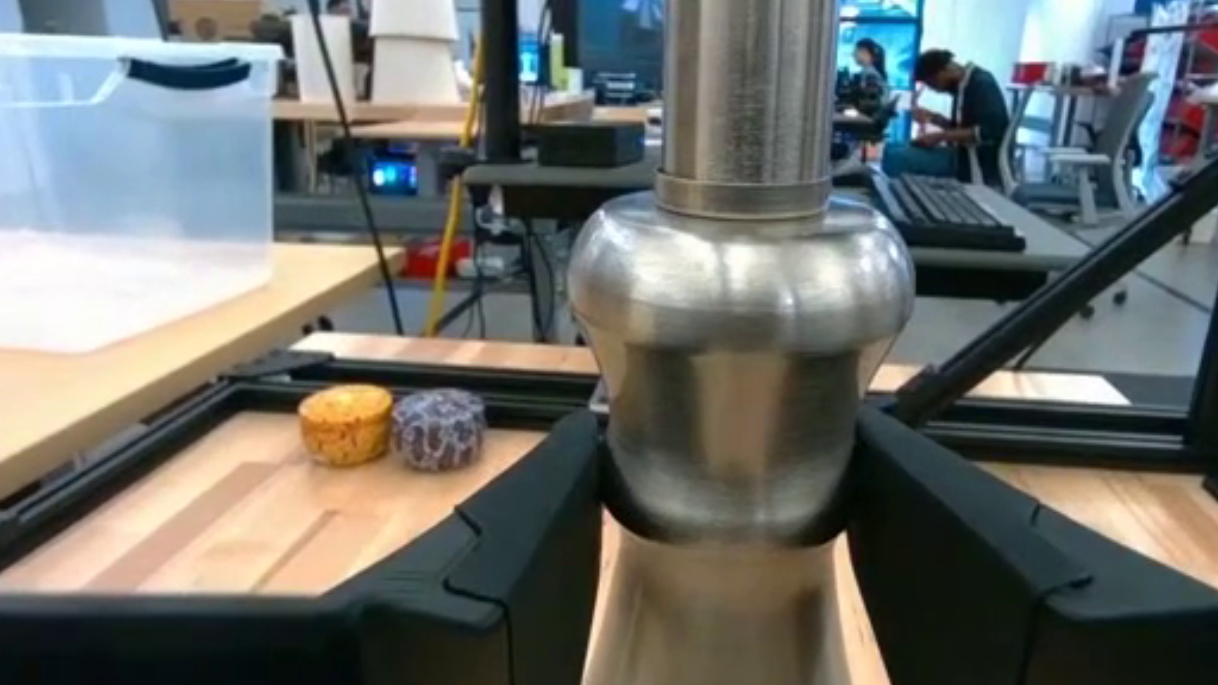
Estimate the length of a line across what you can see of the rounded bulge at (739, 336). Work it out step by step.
Real span ≈ 3.7 cm
Opposite edges: (732, 542), (743, 221)
Apparent span = √((743 − 732)² + (542 − 221)²) = 321 px
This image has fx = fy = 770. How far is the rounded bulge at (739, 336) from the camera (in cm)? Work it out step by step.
Distance = focal length × real span / apparent span = 770 × 3.7 / 321 = 8.9 cm
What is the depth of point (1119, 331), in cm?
334.8
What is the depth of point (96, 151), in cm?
66.5
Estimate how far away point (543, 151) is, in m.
1.020
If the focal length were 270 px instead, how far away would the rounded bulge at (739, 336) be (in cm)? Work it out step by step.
Distance = focal length × real span / apparent span = 270 × 3.7 / 321 = 3.1 cm
